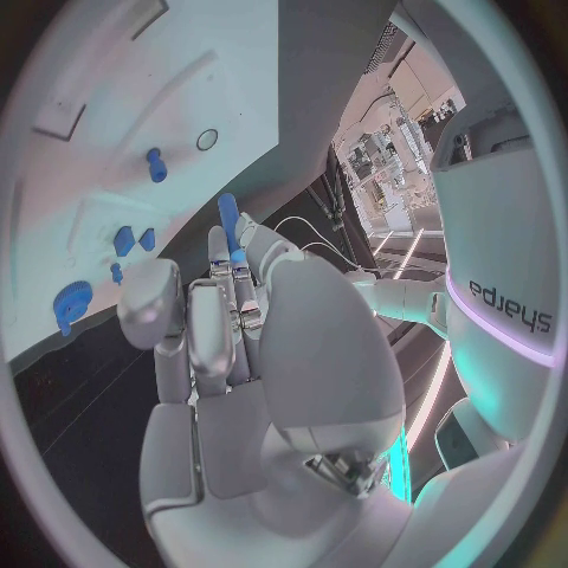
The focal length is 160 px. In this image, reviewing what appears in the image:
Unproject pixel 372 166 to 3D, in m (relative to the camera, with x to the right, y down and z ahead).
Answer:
(2.022, -2.031, 2.736)

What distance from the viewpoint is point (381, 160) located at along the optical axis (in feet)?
8.206

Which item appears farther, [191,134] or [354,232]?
[354,232]

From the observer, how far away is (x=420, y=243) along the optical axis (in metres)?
2.806

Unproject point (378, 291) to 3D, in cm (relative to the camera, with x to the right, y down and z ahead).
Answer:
(27.3, 1.9, 38.8)

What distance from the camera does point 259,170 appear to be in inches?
10.02

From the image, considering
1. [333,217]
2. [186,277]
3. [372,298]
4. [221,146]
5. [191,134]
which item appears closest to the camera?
[191,134]

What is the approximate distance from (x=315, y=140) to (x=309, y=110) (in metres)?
0.112

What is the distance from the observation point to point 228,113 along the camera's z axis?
0.108 metres

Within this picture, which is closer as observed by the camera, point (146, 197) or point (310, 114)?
point (146, 197)

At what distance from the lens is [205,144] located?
4.76 inches

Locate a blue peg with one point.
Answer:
(228, 220)

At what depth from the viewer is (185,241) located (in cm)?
28.8

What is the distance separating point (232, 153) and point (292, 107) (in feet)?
0.291

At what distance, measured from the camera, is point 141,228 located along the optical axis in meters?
0.142

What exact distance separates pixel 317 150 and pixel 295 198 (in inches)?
12.66

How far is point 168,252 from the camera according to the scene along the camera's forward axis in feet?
0.872

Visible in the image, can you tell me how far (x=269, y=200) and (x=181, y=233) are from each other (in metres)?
0.285
